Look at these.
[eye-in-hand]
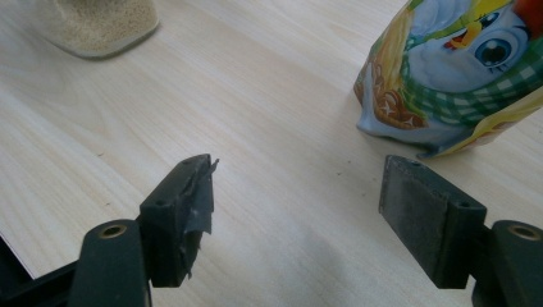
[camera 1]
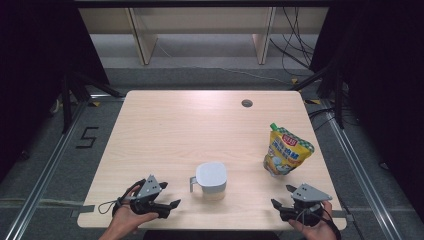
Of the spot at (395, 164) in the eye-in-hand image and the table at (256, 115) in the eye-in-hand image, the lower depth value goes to the spot at (395, 164) in the eye-in-hand image.
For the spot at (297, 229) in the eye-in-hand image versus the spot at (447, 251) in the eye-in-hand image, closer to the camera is the spot at (447, 251) in the eye-in-hand image.
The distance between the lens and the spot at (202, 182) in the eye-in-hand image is 86 millimeters.
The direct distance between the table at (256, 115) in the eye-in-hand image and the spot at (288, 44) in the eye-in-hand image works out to 79 millimeters.
